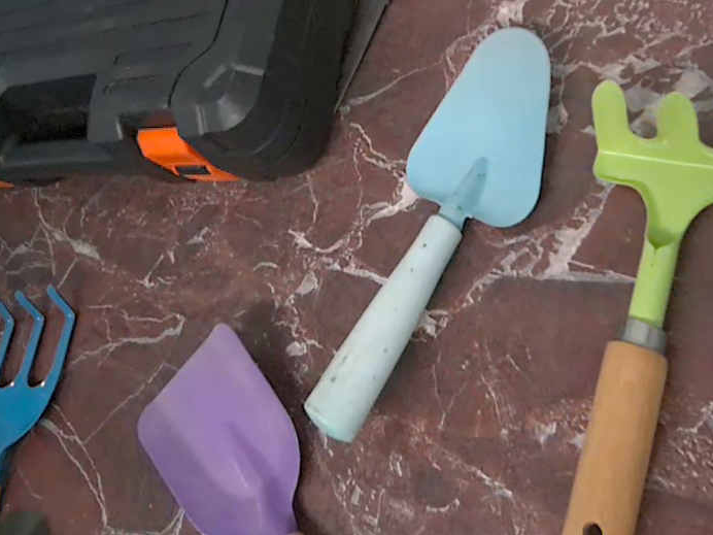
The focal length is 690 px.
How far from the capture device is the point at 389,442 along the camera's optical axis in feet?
1.09

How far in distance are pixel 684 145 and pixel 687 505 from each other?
125mm

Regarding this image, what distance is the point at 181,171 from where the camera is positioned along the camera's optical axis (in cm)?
40.3

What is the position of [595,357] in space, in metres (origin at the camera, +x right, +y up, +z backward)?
(0.099, -0.032, -0.292)

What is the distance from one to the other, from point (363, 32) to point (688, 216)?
0.22m

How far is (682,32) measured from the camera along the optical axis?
0.996 ft

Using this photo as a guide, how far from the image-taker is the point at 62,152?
447 mm

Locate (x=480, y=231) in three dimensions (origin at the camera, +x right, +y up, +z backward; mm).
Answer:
(60, 18, -333)

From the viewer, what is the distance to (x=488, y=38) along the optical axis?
0.33 meters

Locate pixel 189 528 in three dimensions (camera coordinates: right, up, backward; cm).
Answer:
(-8.4, -11.9, -38.1)

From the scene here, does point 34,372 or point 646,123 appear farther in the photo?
point 34,372

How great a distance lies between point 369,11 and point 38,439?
12.57 inches

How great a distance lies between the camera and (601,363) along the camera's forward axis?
0.29 m

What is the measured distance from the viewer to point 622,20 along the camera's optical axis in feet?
1.05

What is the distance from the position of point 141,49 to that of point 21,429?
0.23 m

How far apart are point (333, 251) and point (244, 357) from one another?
6.8 centimetres

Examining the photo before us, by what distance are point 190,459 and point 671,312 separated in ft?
0.79

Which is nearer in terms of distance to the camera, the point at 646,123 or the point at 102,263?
the point at 646,123

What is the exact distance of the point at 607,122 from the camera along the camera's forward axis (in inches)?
11.29

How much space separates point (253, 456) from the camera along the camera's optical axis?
1.197 feet
